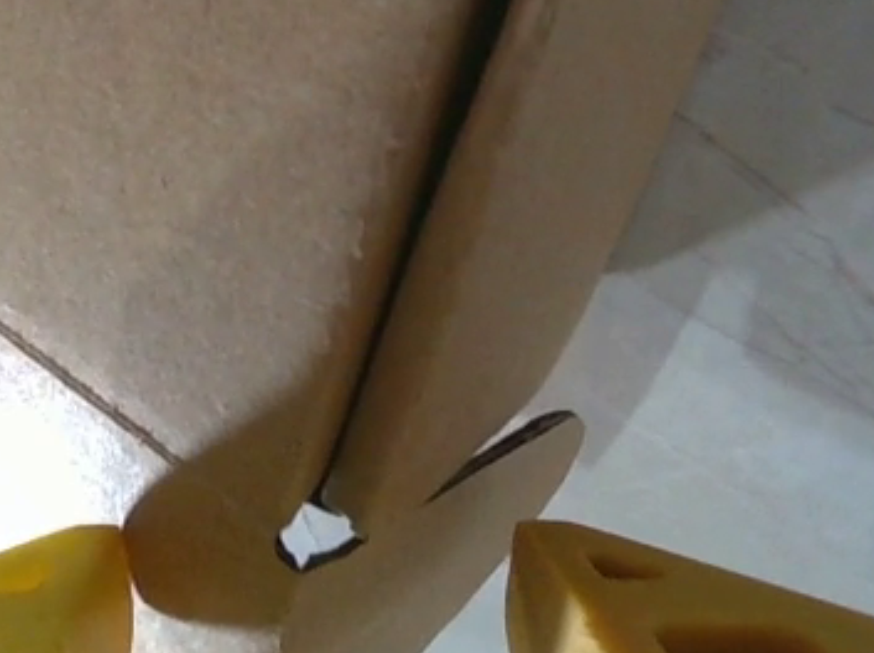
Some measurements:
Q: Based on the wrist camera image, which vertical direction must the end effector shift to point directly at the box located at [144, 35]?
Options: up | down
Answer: up
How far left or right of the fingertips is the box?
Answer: 1.2 cm left
